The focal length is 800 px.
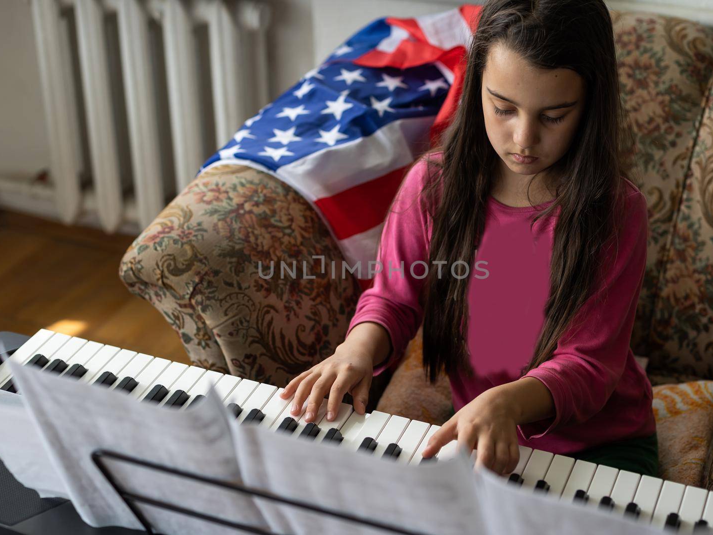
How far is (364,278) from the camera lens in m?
1.35

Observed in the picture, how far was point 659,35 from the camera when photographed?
4.62 ft

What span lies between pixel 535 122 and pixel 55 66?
163 cm

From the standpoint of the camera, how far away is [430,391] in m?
1.26

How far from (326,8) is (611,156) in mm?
1066

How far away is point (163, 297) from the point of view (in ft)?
3.75

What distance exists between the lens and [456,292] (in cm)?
109

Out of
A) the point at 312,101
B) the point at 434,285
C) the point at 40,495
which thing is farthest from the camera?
the point at 312,101

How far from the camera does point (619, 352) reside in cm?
99

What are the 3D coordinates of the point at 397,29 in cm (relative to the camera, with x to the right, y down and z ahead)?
(8, -47, 160)

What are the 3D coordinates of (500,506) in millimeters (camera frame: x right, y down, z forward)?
(106, 176, 587)

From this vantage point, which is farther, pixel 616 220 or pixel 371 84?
pixel 371 84

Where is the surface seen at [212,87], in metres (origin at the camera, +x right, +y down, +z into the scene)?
(-0.38, -0.47, 2.11)

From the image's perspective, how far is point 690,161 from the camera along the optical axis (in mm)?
1368

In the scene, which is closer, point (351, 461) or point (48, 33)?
point (351, 461)

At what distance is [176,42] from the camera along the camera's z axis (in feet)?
6.40

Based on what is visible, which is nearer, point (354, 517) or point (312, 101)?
point (354, 517)

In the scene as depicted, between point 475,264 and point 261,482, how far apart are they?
502 mm

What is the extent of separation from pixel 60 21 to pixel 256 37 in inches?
20.7

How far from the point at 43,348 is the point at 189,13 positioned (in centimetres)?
123

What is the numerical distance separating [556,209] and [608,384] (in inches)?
8.8

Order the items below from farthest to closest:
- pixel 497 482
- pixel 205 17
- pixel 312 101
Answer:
pixel 205 17, pixel 312 101, pixel 497 482

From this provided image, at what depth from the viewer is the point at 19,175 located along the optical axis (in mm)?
2513
